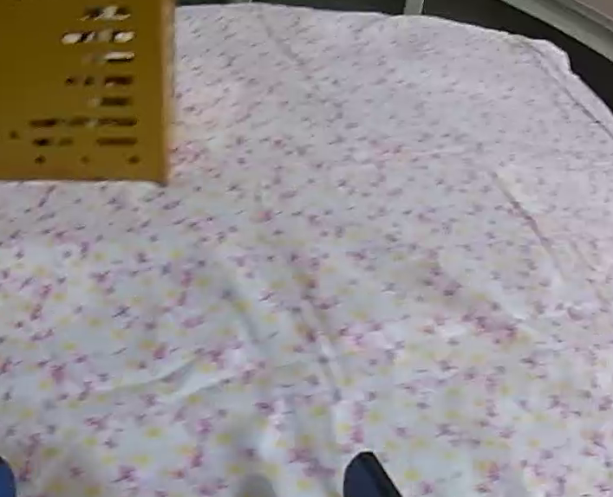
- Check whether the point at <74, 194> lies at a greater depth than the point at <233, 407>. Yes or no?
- yes
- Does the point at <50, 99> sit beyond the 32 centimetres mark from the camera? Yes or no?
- no
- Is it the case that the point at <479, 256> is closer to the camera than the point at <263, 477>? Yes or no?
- no
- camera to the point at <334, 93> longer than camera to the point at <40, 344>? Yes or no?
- yes
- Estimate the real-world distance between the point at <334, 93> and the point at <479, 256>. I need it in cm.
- approximately 14.5 centimetres
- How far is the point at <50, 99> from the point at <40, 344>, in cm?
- approximately 10.9 centimetres
